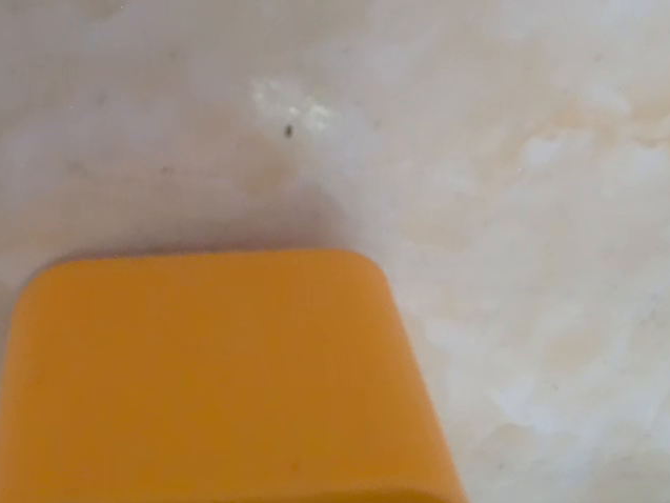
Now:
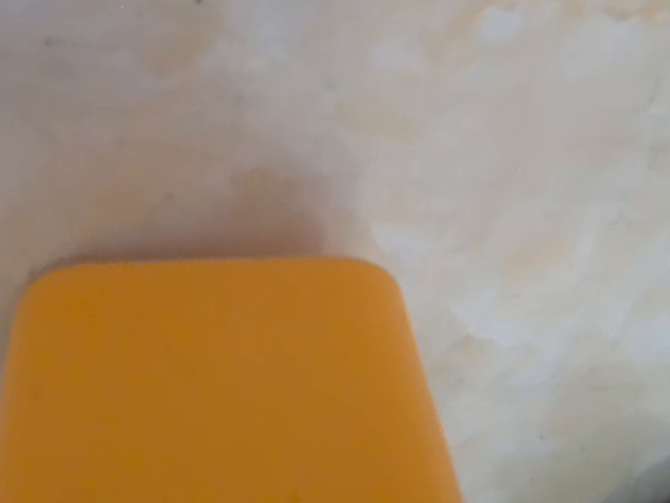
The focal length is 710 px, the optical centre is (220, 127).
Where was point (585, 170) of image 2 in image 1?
[618, 275]
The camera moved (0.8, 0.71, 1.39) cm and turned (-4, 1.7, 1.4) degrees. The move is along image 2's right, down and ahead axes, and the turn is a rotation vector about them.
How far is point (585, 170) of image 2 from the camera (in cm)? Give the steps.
In image 1: (618, 275)
Lens distortion: small, but non-square pixels can throw off triangulation
Estimated depth ~ 10.7 cm
